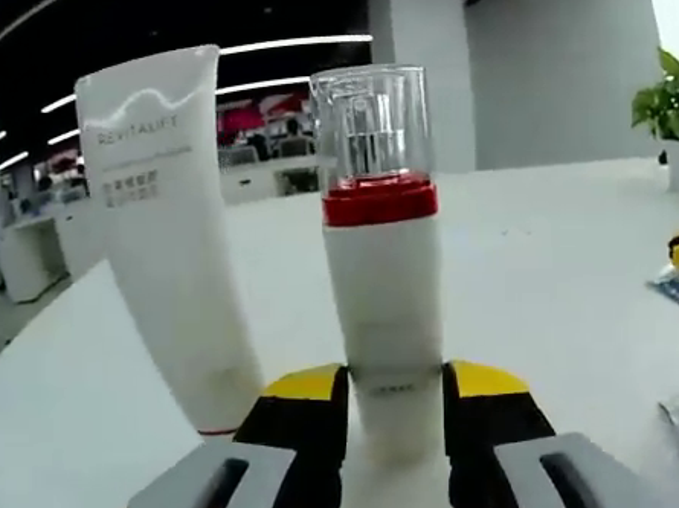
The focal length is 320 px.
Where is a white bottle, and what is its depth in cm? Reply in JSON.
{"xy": [373, 122], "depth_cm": 8.4}
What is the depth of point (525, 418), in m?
0.064
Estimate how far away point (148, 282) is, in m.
0.091
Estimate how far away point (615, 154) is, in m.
2.109
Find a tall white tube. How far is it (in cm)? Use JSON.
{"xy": [145, 107], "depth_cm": 8.3}
